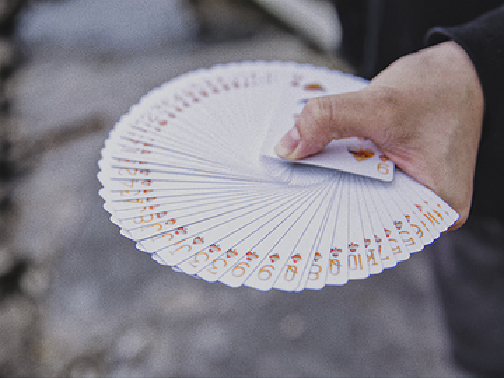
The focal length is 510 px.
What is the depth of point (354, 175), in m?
0.244
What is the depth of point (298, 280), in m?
0.208
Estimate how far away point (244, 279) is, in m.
0.208
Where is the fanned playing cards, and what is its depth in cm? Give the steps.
Location: (255, 193)
Opposite edges: (107, 143), (448, 227)
Size in pixels = √((448 - 107)² + (227 - 143)²) = 351 px
Real size ≈ 16.3 cm
Depth = focal length · real size / size in pixels = 510 · 16.3 / 351 = 23.7 cm
